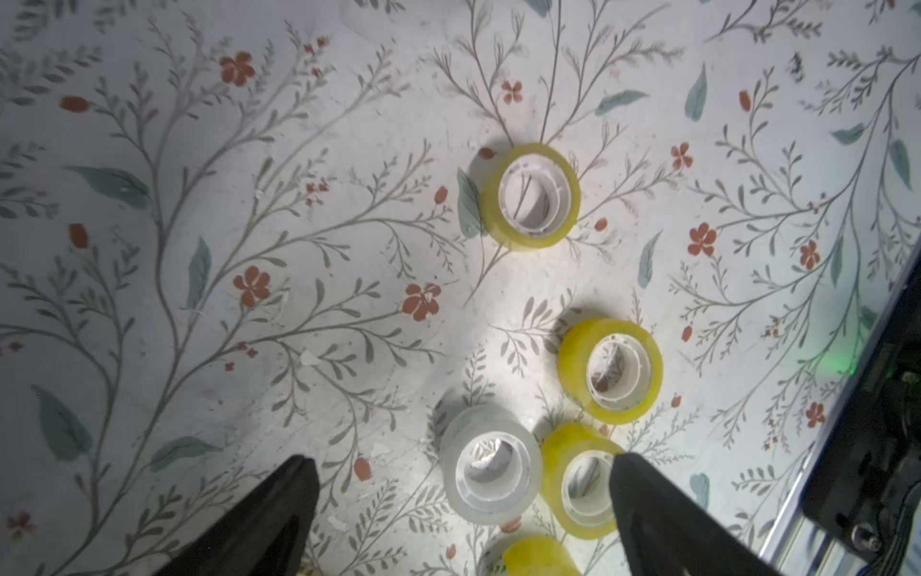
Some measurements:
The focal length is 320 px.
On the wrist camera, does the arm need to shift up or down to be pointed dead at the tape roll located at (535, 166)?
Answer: up
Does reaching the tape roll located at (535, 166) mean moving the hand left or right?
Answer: right
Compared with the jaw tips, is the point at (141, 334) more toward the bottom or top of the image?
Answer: top
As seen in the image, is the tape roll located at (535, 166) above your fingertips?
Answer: yes
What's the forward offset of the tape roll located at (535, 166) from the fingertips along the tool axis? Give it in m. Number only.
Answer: 0.10
